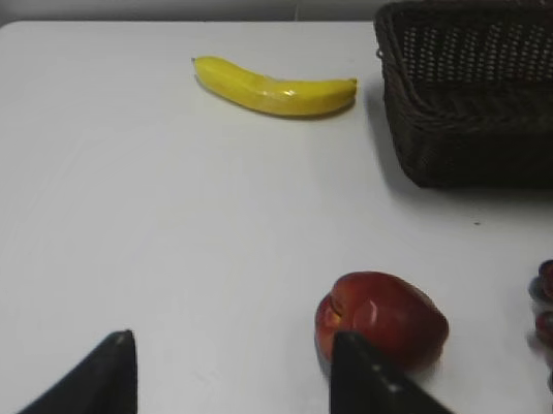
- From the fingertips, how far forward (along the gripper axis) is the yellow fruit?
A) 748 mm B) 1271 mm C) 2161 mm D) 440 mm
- D
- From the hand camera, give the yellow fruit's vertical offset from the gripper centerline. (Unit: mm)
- up: 20 mm
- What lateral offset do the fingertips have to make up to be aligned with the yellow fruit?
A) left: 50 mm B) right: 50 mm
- B
